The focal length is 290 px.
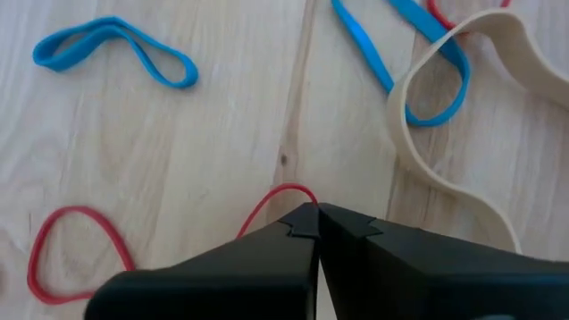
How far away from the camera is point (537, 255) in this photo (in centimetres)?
10.9

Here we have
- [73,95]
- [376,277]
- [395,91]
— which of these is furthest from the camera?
[73,95]

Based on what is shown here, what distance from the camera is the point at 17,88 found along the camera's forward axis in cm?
13.2

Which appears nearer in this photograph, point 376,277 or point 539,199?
point 376,277

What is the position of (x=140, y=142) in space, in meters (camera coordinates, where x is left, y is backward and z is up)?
(0.062, -0.125, 0.008)

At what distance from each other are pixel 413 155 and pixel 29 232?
166mm

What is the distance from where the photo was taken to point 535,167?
0.362 feet

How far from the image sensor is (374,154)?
0.381 feet

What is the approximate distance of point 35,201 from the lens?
0.424ft

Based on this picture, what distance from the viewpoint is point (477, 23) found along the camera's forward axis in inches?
4.05

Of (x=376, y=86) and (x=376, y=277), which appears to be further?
(x=376, y=86)

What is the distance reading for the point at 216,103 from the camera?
12.3cm

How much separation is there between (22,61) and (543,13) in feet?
0.725

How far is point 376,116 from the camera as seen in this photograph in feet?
0.382

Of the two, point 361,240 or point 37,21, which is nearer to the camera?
point 361,240

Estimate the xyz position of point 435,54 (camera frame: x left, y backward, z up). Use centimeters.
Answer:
(-6.0, -11.5, 4.2)

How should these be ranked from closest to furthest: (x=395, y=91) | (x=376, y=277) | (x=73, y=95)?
(x=376, y=277) → (x=395, y=91) → (x=73, y=95)

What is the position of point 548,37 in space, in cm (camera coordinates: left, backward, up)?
(-10.2, -11.1, 4.8)

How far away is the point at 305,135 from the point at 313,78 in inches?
0.93

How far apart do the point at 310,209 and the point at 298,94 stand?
0.164 ft

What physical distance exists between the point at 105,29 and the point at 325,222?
0.403ft

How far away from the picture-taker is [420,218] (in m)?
0.114

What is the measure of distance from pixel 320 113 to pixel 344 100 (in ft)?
0.036
